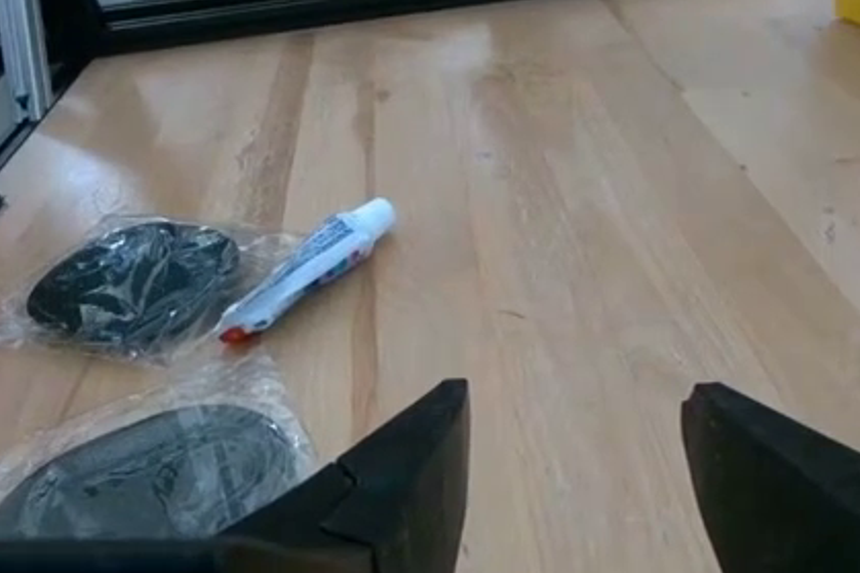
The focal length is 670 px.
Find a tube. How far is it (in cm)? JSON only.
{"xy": [306, 270], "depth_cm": 27.5}
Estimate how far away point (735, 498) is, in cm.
8.7
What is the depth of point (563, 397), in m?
0.236
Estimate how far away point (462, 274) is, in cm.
29.1
